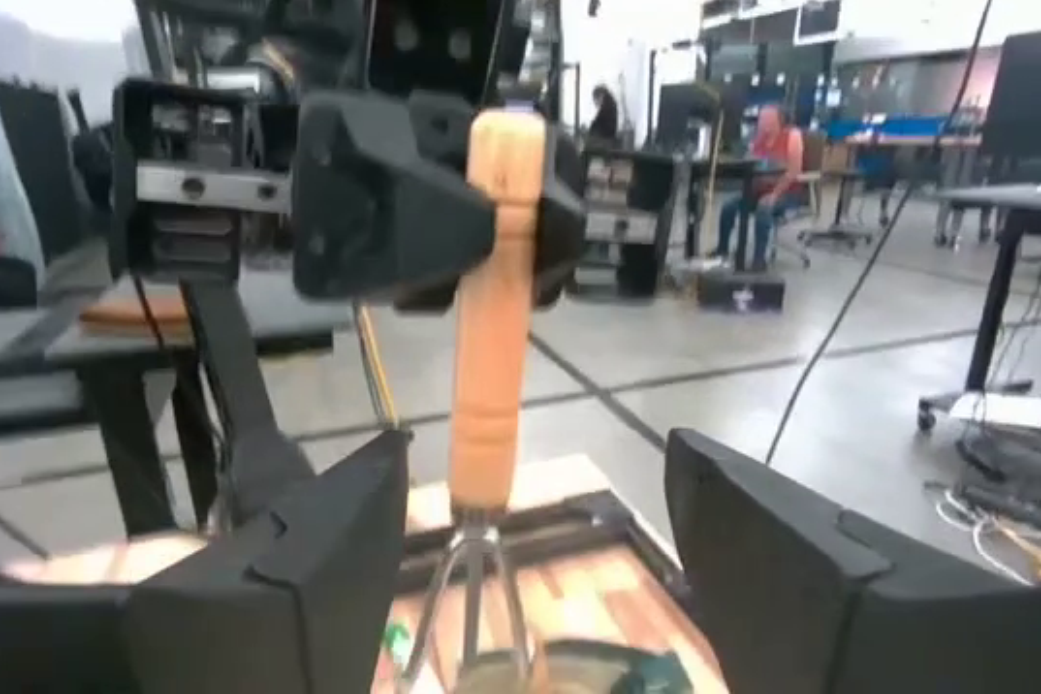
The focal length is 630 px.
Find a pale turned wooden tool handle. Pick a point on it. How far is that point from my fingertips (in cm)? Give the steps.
Where the fingertips would meet: at (542, 455), depth ≈ 10.9 cm
Pale turned wooden tool handle: at (506, 132), depth ≈ 14.0 cm
Forward = object depth - fingertip depth = 14.0 - 10.9 = 3.1 cm
Right of the fingertips ≈ -0.5 cm
Down from the fingertips ≈ -6.7 cm
Distance = √(forward² + right² + down²) = √(3.1² + (-0.5)² + (-6.7)²) = 7.4 cm
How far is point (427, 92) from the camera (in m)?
0.220
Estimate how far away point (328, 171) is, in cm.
17.9
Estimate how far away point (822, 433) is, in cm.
268.6
